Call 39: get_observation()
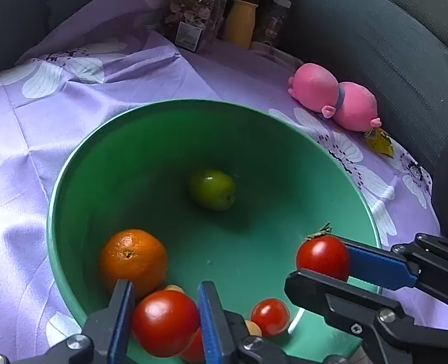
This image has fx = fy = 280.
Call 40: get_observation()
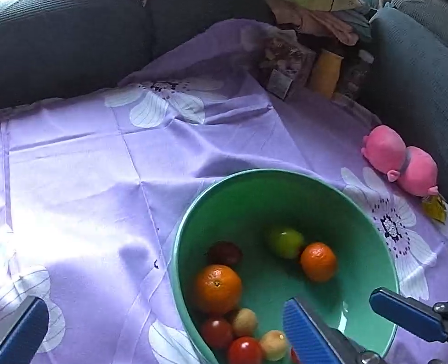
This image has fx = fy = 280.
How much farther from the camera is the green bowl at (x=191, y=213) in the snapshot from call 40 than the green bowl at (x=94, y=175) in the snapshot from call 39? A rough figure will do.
2 inches
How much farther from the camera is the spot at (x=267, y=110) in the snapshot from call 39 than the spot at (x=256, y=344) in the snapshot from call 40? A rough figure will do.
8 inches
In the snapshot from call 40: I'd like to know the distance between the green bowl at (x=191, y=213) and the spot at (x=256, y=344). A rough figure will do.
about 5 inches
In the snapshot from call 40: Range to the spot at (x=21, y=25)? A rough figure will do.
about 13 inches
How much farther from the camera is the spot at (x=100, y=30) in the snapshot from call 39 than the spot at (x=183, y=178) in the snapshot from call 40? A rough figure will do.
4 inches
